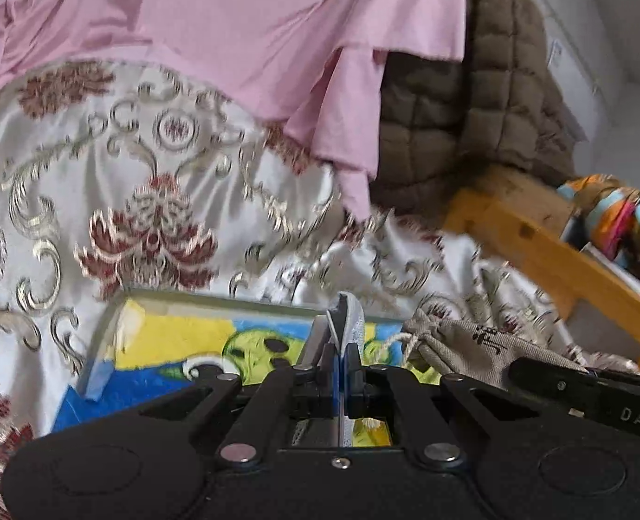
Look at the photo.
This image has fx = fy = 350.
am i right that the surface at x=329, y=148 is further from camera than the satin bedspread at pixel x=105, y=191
yes
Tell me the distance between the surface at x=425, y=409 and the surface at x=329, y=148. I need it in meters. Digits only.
0.573
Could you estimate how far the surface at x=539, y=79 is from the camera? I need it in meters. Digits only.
0.506
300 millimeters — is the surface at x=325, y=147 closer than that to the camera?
no
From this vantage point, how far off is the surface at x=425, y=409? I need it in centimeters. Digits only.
7.5
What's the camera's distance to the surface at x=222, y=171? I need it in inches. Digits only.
16.2
